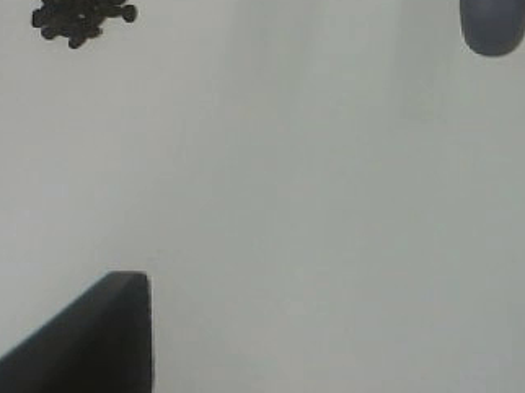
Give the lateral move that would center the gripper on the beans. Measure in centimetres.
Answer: left by 15.5
